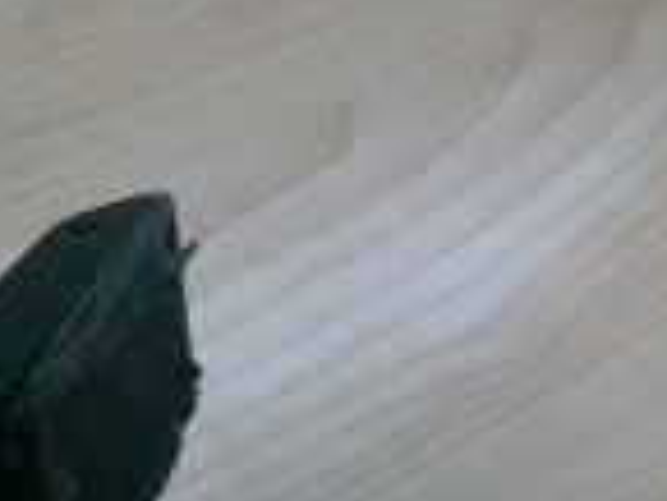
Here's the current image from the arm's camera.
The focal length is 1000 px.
Prompt: Is point (x=499, y=62) less than 11 centimetres out from the lens? Return a boolean.
Response: False

Prompt: how much further is point (x=388, y=213) than point (x=218, y=498) from the cam
A rough figure will do. Write numbers in words.
Response: Four centimetres

Prompt: In this picture, how far from the camera is point (x=167, y=222)? A rough figure will do. Write numbers in words.
Response: Eleven centimetres

Prompt: Is the camera more than 50 centimetres away from point (x=186, y=213)? Return a boolean.
Response: False

Prompt: I'd like to know the distance between point (x=167, y=222) and point (x=186, y=213). A rough figure will do. Write numbers in words.
Response: Eleven centimetres

Prompt: Give me the depth of point (x=522, y=167). A rough figure will do. Write numbers in words.
Response: Twenty-two centimetres

Prompt: How far away does point (x=572, y=420) sit from the point where this was shot? A rough figure will do. Write numbers in words.
Response: Nineteen centimetres

